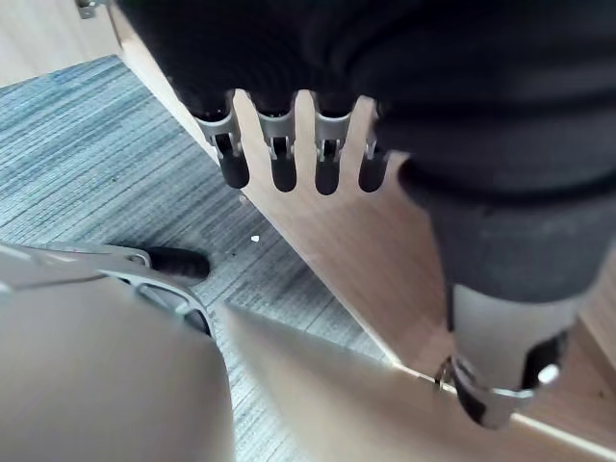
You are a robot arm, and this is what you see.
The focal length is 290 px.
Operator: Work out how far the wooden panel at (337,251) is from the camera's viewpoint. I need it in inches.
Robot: Around 23.3 in.
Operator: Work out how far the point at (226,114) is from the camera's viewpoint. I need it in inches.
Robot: Around 4.6 in.
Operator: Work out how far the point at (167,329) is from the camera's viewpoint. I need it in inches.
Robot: Around 5.9 in.
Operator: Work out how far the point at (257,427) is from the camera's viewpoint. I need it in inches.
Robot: Around 22.0 in.
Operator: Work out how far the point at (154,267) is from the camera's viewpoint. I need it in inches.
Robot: Around 20.2 in.
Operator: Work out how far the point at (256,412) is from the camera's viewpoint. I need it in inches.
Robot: Around 22.2 in.
